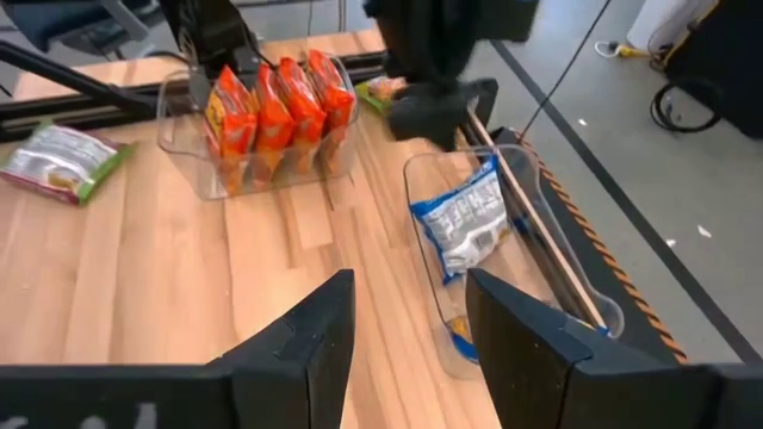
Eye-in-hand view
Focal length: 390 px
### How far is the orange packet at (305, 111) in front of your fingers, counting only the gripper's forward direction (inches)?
17.0 in

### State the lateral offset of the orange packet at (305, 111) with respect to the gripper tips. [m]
0.108 m to the left

